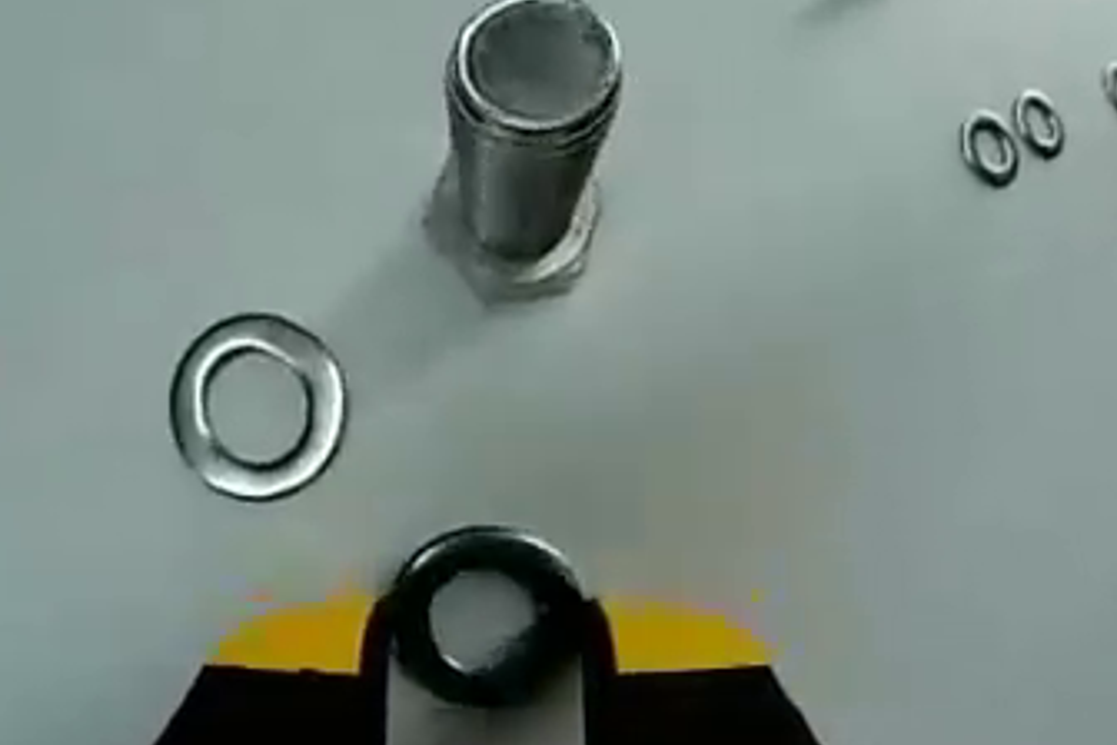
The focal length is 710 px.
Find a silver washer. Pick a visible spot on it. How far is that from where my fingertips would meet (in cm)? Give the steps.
Where the fingertips would meet: pixel (460, 564), depth ≈ 12.4 cm
Silver washer: pixel (280, 340), depth ≈ 13.3 cm
Ahead = object depth - fingertip depth = 13.3 - 12.4 = 0.9 cm
Right of the fingertips ≈ -3.5 cm
Down from the fingertips ≈ -4.1 cm
Total distance = √(ahead² + right² + down²) = √(0.9² + (-3.5)² + (-4.1)²) = 5.5 cm
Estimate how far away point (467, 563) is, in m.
0.123
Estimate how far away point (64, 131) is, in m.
0.143
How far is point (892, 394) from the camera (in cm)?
13.0
